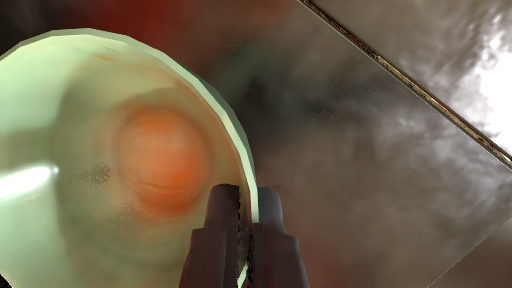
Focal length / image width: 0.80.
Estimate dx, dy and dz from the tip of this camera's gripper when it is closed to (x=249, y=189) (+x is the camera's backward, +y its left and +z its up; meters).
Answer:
(0.034, -0.003, 0.010)

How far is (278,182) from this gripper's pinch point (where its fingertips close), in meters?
0.09

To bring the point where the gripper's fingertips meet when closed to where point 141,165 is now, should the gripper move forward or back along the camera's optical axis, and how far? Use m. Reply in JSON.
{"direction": "forward", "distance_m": 0.036}

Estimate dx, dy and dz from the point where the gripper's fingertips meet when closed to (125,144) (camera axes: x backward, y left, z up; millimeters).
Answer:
(-35, 59, 24)

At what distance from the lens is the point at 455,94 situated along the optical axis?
8.66 inches

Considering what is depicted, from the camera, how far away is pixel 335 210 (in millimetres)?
253

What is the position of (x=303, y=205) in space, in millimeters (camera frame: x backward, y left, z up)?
(-257, -29, -38)

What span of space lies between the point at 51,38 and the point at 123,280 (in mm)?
108

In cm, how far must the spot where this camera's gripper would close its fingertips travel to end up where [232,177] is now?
1.7

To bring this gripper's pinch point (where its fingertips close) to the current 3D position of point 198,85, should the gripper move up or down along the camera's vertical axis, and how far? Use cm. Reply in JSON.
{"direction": "up", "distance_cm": 4.3}

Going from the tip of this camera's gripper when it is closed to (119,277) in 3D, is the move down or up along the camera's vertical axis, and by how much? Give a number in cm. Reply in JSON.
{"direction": "down", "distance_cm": 3.6}

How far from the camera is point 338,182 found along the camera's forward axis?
24.8 centimetres

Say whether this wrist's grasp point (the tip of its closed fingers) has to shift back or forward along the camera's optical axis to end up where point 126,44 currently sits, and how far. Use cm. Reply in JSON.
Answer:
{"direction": "back", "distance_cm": 3.7}

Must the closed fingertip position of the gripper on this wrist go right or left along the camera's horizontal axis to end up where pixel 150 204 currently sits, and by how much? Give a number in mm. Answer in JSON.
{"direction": "left", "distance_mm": 48}

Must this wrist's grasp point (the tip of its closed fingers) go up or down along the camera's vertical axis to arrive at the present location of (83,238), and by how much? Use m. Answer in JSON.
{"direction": "down", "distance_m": 0.020}

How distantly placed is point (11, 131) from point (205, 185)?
0.09 metres

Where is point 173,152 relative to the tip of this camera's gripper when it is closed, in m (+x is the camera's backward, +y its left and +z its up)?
(-0.030, 0.034, 0.020)

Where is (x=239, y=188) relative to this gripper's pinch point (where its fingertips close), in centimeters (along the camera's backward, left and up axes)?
(-0.8, 0.2, 0.6)

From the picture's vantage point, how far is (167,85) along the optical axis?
0.18 metres

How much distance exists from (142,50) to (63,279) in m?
0.11
